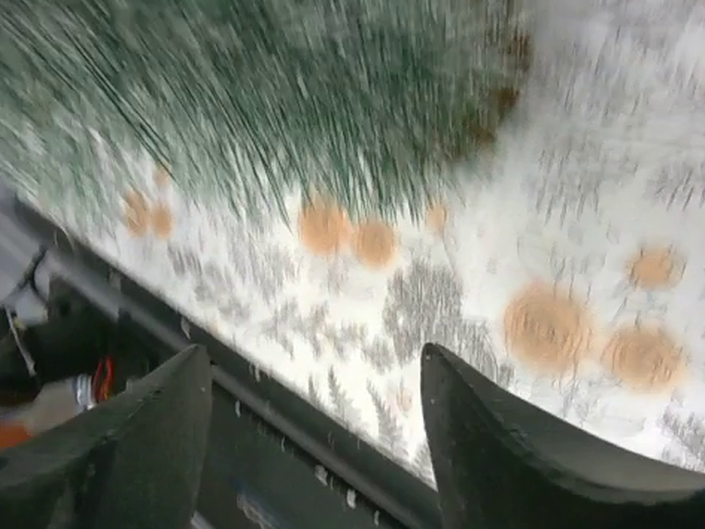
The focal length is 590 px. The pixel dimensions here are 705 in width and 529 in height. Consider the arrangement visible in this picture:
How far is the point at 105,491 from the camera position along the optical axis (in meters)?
0.067

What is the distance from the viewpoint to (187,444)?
10.8 centimetres

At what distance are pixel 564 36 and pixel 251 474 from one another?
34.3 centimetres

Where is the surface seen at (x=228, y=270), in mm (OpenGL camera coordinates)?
(-90, -4, -418)

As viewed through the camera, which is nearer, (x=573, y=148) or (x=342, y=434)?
(x=573, y=148)

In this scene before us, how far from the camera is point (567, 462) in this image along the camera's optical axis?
0.075 m

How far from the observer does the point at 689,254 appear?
234mm

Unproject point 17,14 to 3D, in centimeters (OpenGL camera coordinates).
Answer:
(-8.3, 6.2, -14.0)

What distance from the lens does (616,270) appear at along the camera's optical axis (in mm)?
252

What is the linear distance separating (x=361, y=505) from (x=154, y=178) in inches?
11.77

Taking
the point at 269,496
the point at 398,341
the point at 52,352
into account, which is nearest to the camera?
the point at 398,341

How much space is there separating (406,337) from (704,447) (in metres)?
0.145

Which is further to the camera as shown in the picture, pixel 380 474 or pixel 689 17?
pixel 380 474

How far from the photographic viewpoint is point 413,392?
324 mm

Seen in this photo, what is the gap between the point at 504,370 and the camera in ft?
0.946

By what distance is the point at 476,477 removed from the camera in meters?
0.085

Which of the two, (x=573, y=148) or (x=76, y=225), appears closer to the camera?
(x=573, y=148)

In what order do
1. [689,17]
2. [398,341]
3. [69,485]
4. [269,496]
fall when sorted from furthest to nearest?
[269,496] → [398,341] → [689,17] → [69,485]

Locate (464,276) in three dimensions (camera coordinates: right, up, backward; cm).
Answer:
(5.6, -0.6, -29.8)

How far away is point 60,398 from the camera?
0.630 metres

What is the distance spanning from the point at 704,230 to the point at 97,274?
19.92 inches

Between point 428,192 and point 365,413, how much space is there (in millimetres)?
137

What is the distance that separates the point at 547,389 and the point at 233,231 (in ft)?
0.778
